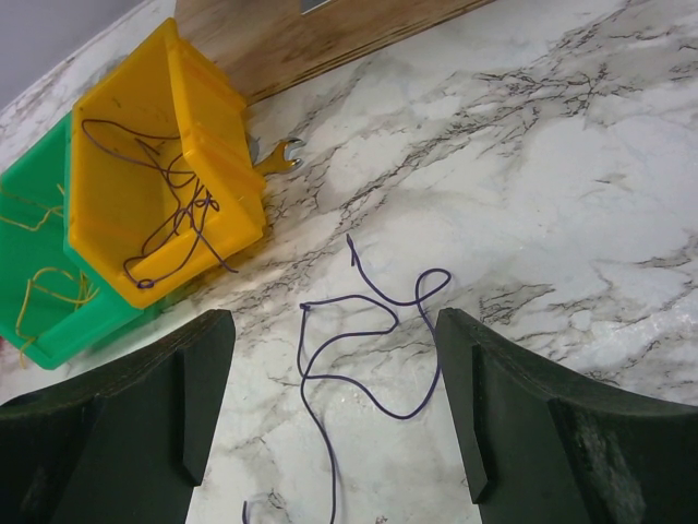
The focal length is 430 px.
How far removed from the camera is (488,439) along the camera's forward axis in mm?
100

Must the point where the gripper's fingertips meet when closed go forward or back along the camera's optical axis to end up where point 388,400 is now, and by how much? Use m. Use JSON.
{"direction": "forward", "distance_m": 0.098}

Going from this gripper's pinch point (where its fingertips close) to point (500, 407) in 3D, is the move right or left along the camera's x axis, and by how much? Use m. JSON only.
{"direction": "right", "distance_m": 0.038}

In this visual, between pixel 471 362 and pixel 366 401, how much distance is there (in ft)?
0.499

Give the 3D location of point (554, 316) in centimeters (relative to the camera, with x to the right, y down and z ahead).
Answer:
(10.5, 2.7, 22.1)

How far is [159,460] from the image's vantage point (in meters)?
0.093

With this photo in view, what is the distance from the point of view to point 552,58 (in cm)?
26.6

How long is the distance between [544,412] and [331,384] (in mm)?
208

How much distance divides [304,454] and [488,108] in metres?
0.247

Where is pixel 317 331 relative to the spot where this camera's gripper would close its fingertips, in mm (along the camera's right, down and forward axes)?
(-16, 24, 133)

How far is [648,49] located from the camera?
241mm

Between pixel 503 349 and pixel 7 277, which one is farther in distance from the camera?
pixel 7 277

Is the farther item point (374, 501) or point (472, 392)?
point (374, 501)

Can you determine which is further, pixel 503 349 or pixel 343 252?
pixel 343 252

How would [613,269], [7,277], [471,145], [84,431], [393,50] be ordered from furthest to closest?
[7,277], [393,50], [471,145], [613,269], [84,431]

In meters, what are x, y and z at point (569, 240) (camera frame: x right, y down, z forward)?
(0.117, -0.013, 0.229)

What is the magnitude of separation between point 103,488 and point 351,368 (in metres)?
0.197

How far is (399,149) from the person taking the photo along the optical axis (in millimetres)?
298

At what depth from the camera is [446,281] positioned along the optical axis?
0.253 meters

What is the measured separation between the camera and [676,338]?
19.5cm

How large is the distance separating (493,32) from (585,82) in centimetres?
7.7

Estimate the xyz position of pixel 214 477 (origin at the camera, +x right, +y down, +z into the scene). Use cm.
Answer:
(-9.2, 14.2, 28.4)

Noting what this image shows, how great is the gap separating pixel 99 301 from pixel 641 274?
0.350m

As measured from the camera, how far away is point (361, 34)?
334 mm

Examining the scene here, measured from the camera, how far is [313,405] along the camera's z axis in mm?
267

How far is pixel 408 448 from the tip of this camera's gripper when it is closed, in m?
0.123

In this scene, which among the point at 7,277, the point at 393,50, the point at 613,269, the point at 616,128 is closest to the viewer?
the point at 613,269
